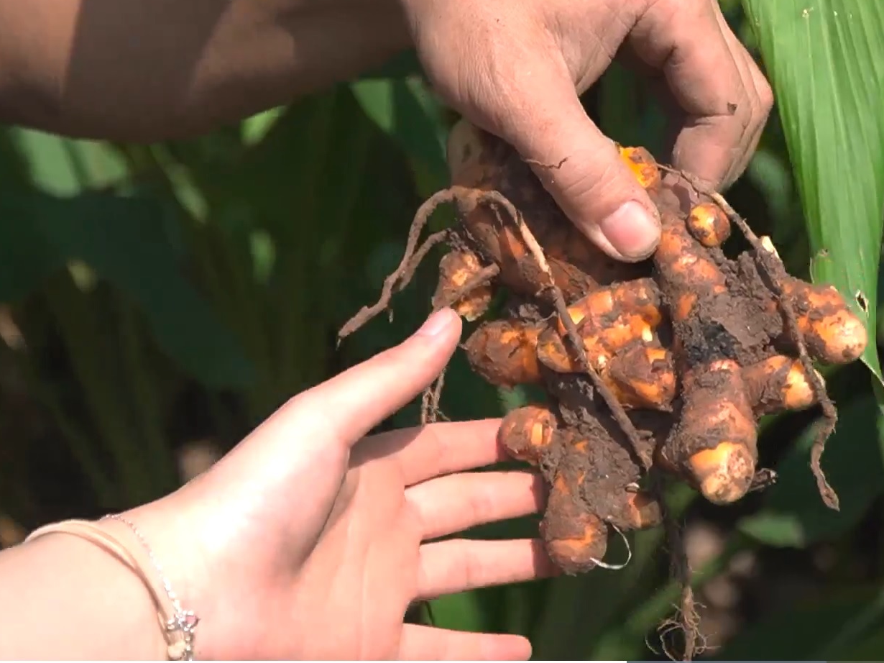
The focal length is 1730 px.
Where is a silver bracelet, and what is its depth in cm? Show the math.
Pixel: (179, 613)
Edge pixels: (121, 515), (194, 659)
Span in pixels = √((194 − 121)² + (659 − 515)²) = 161 px
Physical span ≈ 5.6 cm
Distance from the camera = focal length × physical span / span in pixels = 1730 × 5.6 / 161 = 60.2 cm
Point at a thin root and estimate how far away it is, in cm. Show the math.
Pixel: (790, 316)
Edge pixels: (680, 170), (837, 510)
Span in pixels = √((837 − 680)² + (510 − 170)²) = 374 px
Physical span ≈ 13.7 cm
Distance from the camera = focal length × physical span / span in pixels = 1730 × 13.7 / 374 = 63.4 cm
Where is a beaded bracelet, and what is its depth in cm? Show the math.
Pixel: (159, 597)
Edge pixels: (80, 520), (195, 641)
Span in pixels = √((195 − 80)² + (641 − 520)²) = 167 px
Physical span ≈ 5.8 cm
Distance from the camera = focal length × physical span / span in pixels = 1730 × 5.8 / 167 = 60.1 cm
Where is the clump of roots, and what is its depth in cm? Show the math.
Pixel: (626, 345)
Edge pixels: (428, 200), (834, 498)
Span in pixels = √((834 − 428)² + (498 − 200)²) = 504 px
Physical span ≈ 18.7 cm
Distance from the camera = focal length × physical span / span in pixels = 1730 × 18.7 / 504 = 64.2 cm
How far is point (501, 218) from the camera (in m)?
0.646
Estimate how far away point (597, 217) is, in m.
0.618
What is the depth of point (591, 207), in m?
0.613
